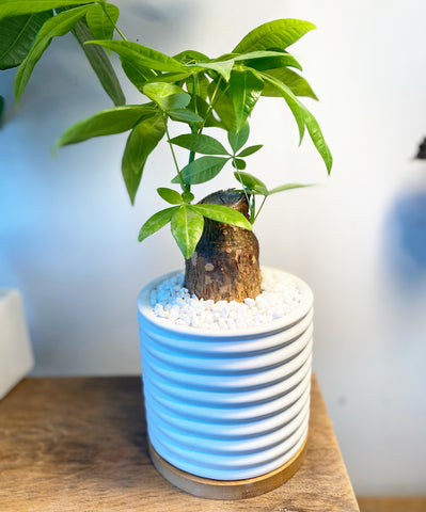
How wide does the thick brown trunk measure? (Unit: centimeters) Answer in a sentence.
The thick brown trunk measures 5.5 centimeters across.
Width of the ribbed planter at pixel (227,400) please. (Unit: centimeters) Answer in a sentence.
Measured across, the ribbed planter at pixel (227,400) comes to 12.7 centimeters.
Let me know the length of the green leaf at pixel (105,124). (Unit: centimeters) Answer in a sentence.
From one end to the other, the green leaf at pixel (105,124) is roughly 6.8 centimeters.
